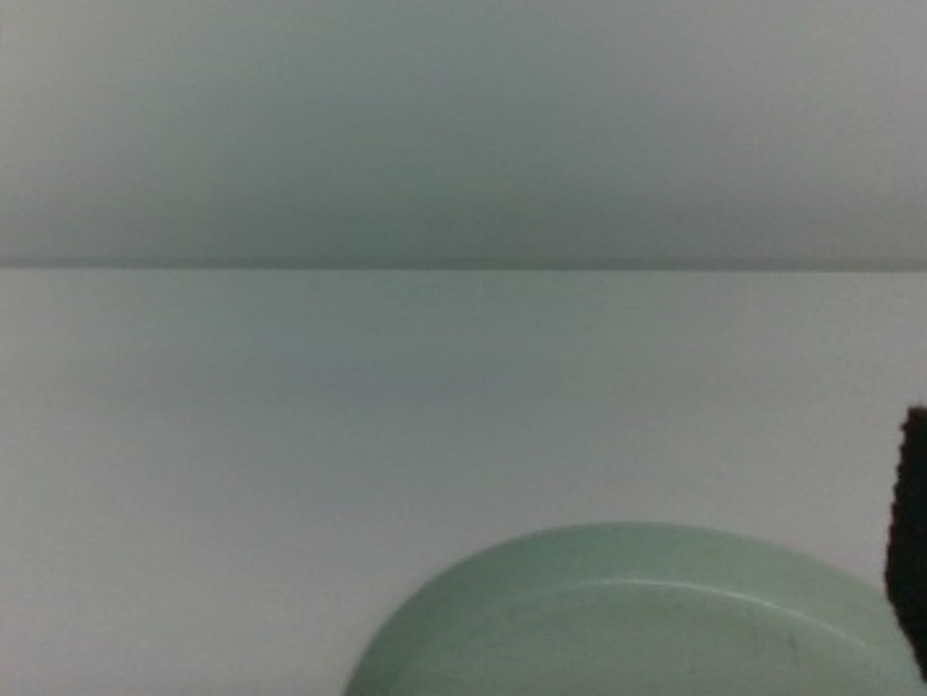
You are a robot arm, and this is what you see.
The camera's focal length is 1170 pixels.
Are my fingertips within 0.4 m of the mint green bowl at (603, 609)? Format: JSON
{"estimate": true}

